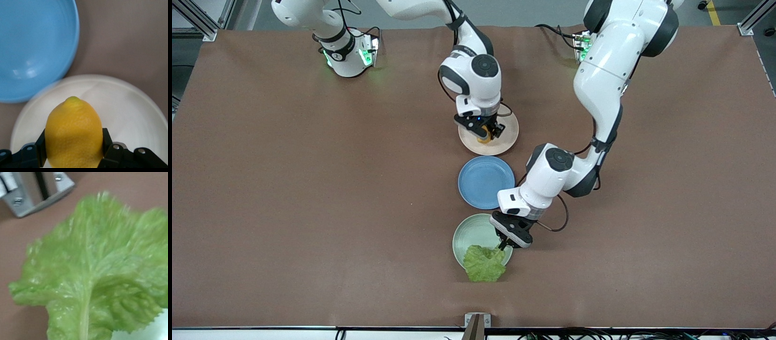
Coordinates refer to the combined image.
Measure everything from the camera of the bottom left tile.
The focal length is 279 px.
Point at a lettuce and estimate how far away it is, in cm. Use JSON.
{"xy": [108, 273], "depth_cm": 18.1}
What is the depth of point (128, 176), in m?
0.354
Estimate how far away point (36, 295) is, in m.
0.189
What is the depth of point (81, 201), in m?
0.197
